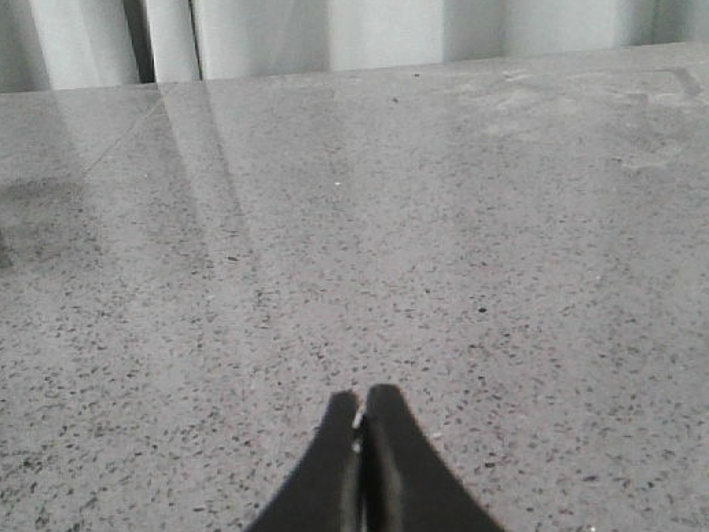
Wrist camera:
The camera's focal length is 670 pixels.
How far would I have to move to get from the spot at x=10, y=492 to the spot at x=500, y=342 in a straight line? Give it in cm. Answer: ~17.1 cm
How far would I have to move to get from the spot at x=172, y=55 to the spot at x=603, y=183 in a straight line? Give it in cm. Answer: ~43.7 cm
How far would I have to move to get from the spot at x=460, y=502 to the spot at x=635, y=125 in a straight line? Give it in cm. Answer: ~42.4 cm
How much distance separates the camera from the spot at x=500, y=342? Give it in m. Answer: ~0.254 m
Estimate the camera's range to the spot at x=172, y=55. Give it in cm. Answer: ~64.1 cm
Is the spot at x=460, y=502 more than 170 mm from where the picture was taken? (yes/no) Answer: No
